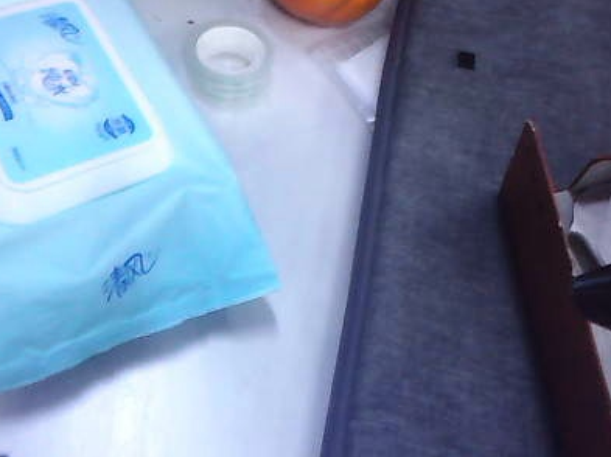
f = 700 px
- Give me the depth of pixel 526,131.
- About 28.7 cm.
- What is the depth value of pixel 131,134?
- About 29.1 cm.
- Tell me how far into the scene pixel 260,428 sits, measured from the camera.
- About 28.5 cm.
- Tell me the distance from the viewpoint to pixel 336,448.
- About 26.3 cm.
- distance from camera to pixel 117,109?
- About 29.6 cm.
